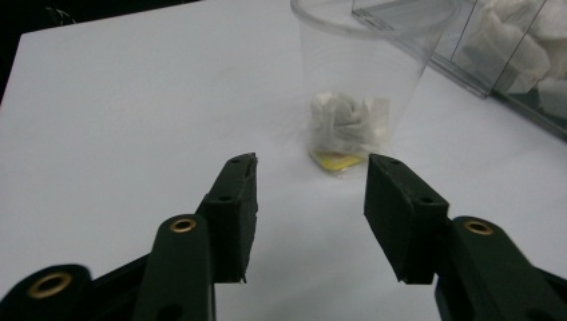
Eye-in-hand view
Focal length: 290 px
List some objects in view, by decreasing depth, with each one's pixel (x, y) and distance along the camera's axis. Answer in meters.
1. clear plastic box: [514, 51], 0.200 m
2. clear plastic cup: [364, 62], 0.125 m

